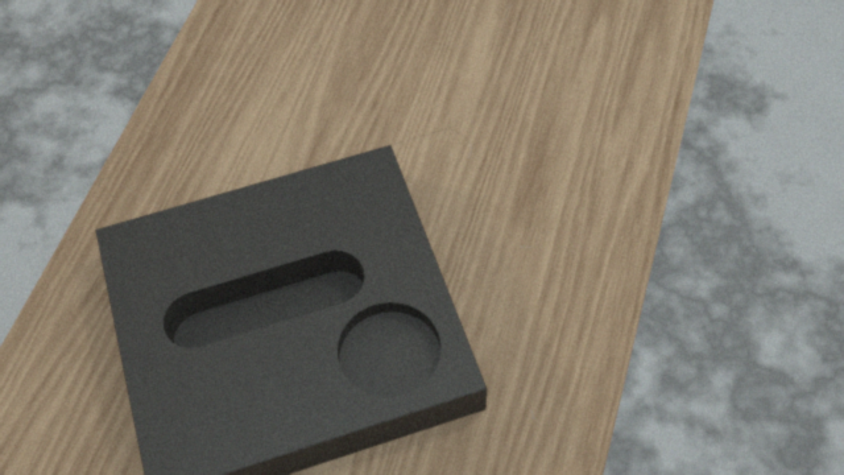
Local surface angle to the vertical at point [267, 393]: 90 deg
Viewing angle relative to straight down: 31 deg
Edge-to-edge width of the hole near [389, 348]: 2 inches
